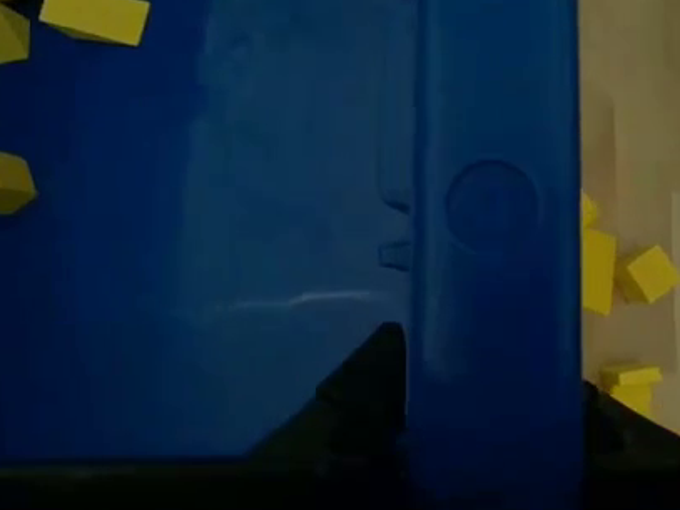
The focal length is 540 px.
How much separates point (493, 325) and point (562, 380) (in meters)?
0.010

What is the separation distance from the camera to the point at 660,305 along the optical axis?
382 millimetres

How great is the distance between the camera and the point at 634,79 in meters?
0.403

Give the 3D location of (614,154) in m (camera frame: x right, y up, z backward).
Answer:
(0.212, 0.078, -0.397)

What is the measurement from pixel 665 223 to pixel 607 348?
0.351ft

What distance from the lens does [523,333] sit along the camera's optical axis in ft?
0.209

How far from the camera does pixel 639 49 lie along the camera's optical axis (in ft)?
1.328

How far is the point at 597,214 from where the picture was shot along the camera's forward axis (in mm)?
386

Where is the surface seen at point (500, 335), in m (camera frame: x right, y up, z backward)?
(0.020, -0.010, -0.064)

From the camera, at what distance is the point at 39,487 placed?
1.44 inches

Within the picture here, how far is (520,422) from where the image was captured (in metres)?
0.061

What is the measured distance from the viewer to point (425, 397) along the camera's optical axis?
6.5cm

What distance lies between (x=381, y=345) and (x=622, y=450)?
1.68 inches

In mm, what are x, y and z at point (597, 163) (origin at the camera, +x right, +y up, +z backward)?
(199, 71, -397)

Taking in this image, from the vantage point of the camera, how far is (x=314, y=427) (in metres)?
0.065
